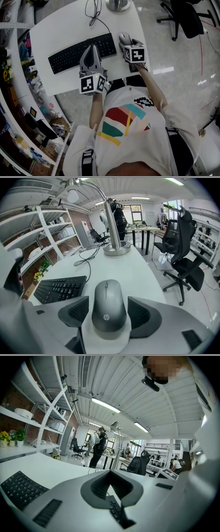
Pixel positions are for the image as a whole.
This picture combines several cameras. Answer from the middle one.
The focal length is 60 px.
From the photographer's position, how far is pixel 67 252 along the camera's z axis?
132.9 centimetres

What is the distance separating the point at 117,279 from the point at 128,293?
5.4 centimetres

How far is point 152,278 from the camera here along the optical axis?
132 mm

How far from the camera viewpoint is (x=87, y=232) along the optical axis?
94.14 inches

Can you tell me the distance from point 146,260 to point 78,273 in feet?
5.097

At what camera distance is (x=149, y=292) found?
0.352ft

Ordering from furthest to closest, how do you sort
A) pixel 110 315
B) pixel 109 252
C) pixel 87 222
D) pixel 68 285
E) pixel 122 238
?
pixel 87 222 → pixel 122 238 → pixel 109 252 → pixel 68 285 → pixel 110 315

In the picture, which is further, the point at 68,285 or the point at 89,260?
the point at 89,260

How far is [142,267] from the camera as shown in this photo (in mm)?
174

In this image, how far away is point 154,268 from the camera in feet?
3.565

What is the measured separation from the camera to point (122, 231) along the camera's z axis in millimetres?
1303

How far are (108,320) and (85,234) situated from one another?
2884 millimetres

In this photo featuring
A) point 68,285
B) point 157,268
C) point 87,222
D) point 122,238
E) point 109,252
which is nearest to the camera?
point 68,285

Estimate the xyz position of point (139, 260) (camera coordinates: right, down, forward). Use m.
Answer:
(0.116, -0.023, 0.203)

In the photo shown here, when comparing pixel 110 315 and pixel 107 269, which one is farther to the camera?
pixel 107 269

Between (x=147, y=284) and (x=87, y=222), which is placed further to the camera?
(x=87, y=222)

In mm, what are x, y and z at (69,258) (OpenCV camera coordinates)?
(-366, -76, 444)

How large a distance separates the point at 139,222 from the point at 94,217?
159.70 inches

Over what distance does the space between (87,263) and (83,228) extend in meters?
2.668

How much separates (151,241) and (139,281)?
3122 mm

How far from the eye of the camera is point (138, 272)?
0.525 ft

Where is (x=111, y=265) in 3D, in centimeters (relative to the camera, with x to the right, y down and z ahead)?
(0.4, -0.1, 21.6)

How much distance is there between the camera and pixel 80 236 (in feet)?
7.521
